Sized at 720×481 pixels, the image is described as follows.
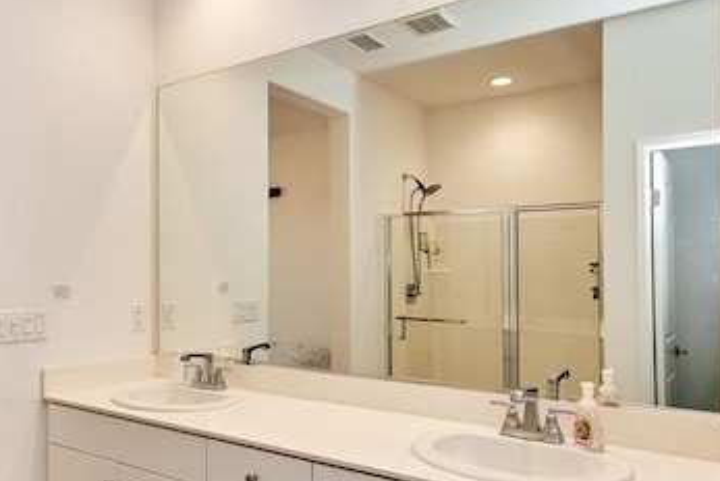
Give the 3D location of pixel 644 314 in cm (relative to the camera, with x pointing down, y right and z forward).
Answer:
(20, 74, 167)

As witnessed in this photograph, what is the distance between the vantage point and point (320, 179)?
229cm

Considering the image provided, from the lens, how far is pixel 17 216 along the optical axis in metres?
2.01

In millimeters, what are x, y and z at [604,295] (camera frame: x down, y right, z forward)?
(159, 663, 1727)

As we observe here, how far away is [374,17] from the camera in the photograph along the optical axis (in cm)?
205

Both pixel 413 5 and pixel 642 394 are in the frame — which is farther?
pixel 413 5

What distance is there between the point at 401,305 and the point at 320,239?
0.43 metres

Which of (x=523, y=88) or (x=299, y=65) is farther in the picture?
(x=299, y=65)

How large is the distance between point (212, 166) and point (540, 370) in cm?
155

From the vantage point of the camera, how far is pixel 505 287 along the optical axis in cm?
190

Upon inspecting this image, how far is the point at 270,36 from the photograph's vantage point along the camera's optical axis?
7.51ft

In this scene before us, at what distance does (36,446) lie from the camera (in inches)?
79.7

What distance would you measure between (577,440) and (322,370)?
3.01 ft

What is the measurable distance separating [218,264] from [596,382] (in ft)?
4.98

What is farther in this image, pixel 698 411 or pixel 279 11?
pixel 279 11

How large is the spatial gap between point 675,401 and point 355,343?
38.0 inches

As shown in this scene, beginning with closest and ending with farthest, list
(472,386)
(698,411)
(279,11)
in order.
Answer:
(698,411)
(472,386)
(279,11)

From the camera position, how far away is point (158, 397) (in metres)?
2.20

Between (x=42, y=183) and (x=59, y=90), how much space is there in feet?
1.19

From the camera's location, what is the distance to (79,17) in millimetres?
2287

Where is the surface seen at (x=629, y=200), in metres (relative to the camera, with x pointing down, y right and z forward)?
(-0.10, 0.71, 1.72)

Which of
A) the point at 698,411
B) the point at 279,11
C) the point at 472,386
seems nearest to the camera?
the point at 698,411

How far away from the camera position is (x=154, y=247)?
99.6 inches
